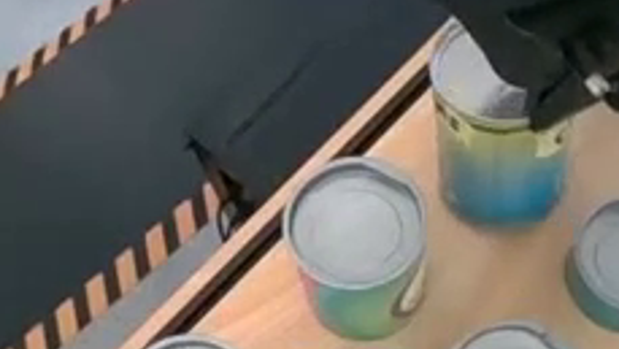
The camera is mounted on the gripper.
is the can at (358, 206) over 30 mm wide Yes
